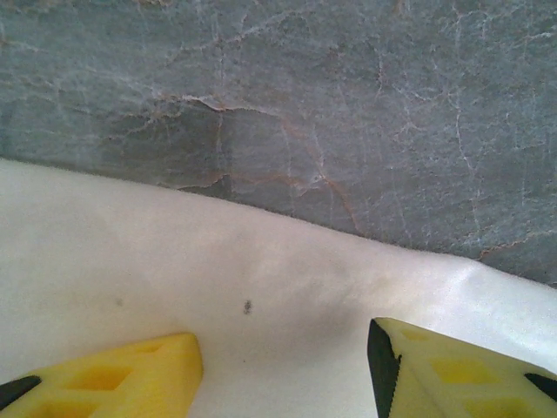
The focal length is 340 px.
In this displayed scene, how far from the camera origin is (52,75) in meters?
0.072

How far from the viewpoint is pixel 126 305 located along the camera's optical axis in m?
0.084

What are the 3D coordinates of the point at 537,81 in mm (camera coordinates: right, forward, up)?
(84, 108, 41)

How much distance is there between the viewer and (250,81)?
84 millimetres

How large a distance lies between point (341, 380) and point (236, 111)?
87 millimetres

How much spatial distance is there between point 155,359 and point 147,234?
0.092 ft

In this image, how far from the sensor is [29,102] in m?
0.072

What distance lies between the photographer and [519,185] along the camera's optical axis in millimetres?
114

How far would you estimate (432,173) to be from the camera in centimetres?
10.3

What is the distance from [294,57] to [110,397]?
0.083 meters

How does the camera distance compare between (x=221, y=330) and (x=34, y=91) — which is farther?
(x=221, y=330)

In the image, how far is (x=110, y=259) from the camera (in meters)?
0.081

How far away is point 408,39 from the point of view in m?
0.093

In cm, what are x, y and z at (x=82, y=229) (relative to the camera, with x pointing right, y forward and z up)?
(-4.4, 7.8, -0.5)

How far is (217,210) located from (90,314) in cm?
3.9

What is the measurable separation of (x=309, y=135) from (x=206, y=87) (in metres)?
0.029

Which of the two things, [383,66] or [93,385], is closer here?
[93,385]

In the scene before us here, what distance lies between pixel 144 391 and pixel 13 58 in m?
0.071

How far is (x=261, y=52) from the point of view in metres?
0.083

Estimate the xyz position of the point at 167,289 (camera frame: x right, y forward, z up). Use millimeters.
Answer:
(-27, 86, -20)
